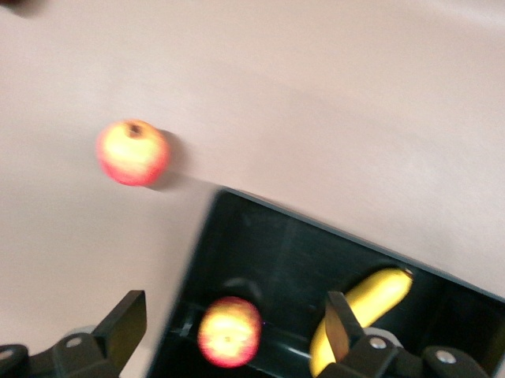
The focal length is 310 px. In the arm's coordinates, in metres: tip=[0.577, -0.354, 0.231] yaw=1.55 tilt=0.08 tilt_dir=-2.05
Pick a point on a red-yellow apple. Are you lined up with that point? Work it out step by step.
Red-yellow apple: at (228, 331)
Spot straight below the gripper: (260, 230)
Offset right in the picture ≈ -0.036 m
Offset up in the picture ≈ -0.106 m
Picture right, in the arm's axes = (cos(yaw), sin(yaw)) = (cos(1.55), sin(1.55)) = (0.021, 1.000)
Picture up, in the arm's axes = (-sin(yaw), cos(yaw)) = (-1.000, 0.021)
Move = offset right · picture right + offset up · picture up = -0.036 · (0.021, 1.000) + (-0.106) · (-1.000, 0.021) = (0.105, -0.038) m
Goal = tip + move = (0.577, -0.354) + (0.105, -0.038) = (0.682, -0.392) m
Length of the move = √(0.105² + (-0.038)²) = 0.112 m
Lined up (within 0.02 m)? 0.112 ≥ 0.02, so no
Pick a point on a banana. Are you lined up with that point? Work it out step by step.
Banana: at (371, 295)
Spot straight below the gripper: (260, 230)
Offset right in the picture ≈ 0.129 m
Offset up in the picture ≈ -0.070 m
Picture right, in the arm's axes = (cos(yaw), sin(yaw)) = (cos(1.55), sin(1.55)) = (0.021, 1.000)
Picture up, in the arm's axes = (-sin(yaw), cos(yaw)) = (-1.000, 0.021)
Move = offset right · picture right + offset up · picture up = 0.129 · (0.021, 1.000) + (-0.070) · (-1.000, 0.021) = (0.073, 0.128) m
Goal = tip + move = (0.577, -0.354) + (0.073, 0.128) = (0.650, -0.226) m
Length of the move = √(0.073² + 0.128²) = 0.147 m
Lined up (within 0.02 m)? 0.147 ≥ 0.02, so no
